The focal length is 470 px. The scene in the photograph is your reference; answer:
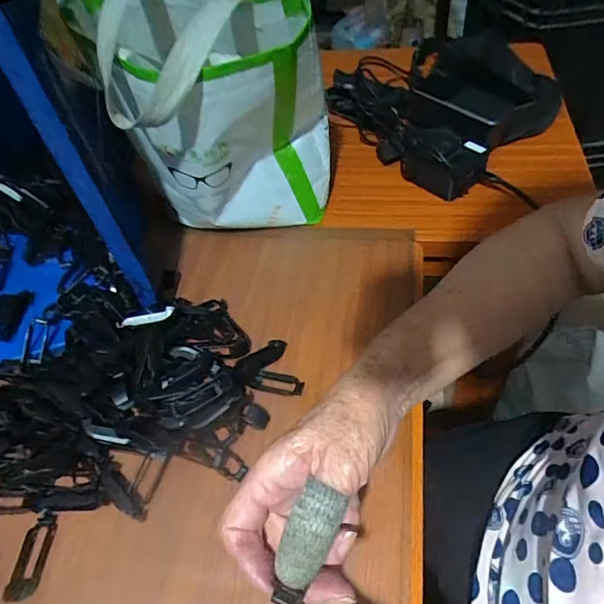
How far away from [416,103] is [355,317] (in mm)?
346

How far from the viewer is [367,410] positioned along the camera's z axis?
0.848 feet

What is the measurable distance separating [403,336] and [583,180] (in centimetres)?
44.8

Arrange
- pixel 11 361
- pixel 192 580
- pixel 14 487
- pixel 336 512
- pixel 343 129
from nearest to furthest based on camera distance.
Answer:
1. pixel 336 512
2. pixel 192 580
3. pixel 14 487
4. pixel 11 361
5. pixel 343 129

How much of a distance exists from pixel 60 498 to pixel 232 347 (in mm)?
183

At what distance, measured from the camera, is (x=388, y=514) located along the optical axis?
1.159ft

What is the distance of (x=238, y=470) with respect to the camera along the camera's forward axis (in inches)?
15.28

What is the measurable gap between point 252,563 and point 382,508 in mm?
147

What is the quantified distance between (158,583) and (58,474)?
0.421ft

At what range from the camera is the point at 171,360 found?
1.421ft

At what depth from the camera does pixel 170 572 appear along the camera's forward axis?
1.151ft

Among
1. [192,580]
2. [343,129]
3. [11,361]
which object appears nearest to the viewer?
[192,580]

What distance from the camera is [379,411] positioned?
0.855 feet

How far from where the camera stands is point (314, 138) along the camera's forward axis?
53.0 cm

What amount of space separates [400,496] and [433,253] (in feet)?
0.964

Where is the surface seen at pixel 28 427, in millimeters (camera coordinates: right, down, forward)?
(-228, 105, 405)

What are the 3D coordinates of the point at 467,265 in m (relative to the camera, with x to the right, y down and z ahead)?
(0.121, -0.026, 0.340)

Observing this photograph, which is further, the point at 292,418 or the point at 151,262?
the point at 151,262

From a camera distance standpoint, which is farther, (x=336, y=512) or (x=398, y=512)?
(x=398, y=512)

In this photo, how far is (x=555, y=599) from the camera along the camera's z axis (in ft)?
0.988

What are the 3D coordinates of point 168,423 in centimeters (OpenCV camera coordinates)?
(-11.2, 10.2, 40.3)

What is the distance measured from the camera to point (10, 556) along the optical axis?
37.1 cm

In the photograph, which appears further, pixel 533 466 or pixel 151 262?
pixel 151 262
